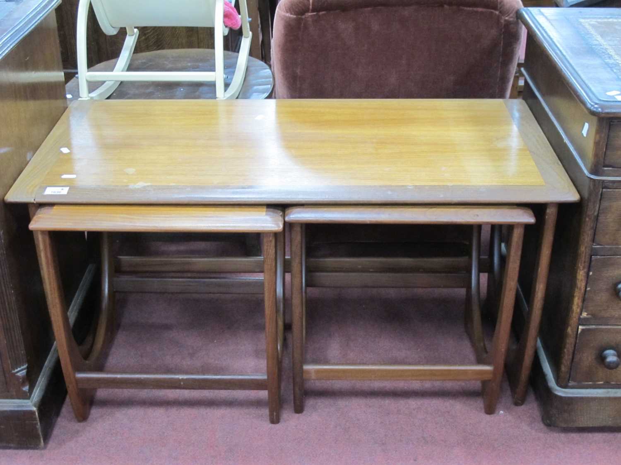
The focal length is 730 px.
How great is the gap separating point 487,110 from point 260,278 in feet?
2.51

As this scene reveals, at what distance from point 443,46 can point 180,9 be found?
0.85 meters

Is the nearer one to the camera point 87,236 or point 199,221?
point 199,221

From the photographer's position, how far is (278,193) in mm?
1430

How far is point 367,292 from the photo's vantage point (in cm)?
219

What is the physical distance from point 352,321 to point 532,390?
52 cm

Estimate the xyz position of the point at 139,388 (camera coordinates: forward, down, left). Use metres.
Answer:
(1.75, 0.37, 0.41)

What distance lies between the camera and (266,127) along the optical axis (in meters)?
1.70

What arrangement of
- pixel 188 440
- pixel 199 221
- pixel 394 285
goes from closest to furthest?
pixel 199 221
pixel 188 440
pixel 394 285

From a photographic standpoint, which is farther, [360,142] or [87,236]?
[87,236]

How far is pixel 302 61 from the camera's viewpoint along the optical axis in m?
1.97

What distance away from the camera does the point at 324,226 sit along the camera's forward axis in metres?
2.07

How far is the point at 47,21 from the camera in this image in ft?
5.45

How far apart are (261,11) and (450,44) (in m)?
1.84

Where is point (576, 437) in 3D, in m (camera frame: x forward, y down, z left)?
(1.69, 0.47, -0.61)

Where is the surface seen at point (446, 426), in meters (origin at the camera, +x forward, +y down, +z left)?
(1.72, 0.45, -0.32)

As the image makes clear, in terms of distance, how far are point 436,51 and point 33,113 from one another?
1033 millimetres

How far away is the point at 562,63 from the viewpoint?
1.48 metres

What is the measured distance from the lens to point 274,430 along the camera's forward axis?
5.61 ft

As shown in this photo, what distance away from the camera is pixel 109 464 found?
1623 mm

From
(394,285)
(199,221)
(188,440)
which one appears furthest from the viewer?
(394,285)

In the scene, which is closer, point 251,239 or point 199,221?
point 199,221

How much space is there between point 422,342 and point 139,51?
2.22m
